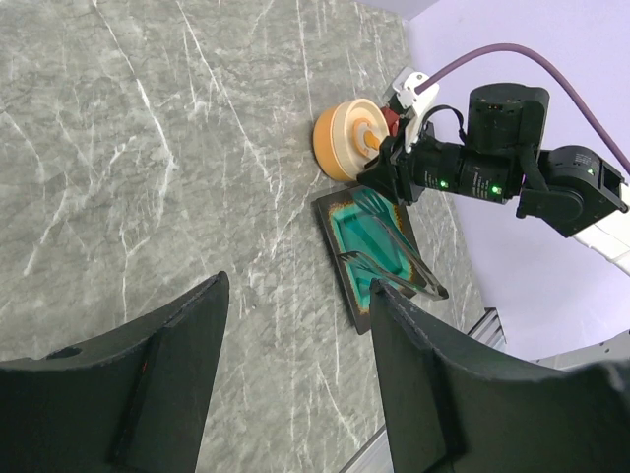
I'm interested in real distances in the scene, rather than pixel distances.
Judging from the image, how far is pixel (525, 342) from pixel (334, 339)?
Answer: 23.7 inches
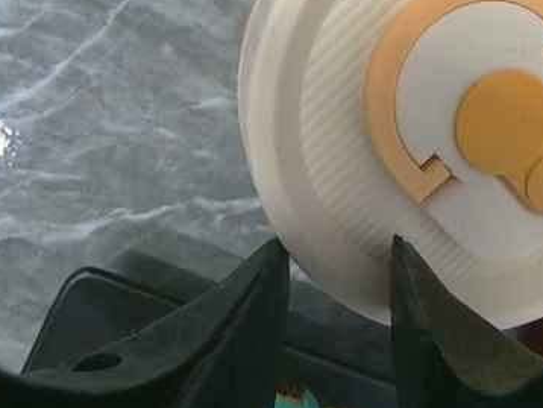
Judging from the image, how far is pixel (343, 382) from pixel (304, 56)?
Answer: 4.8 inches
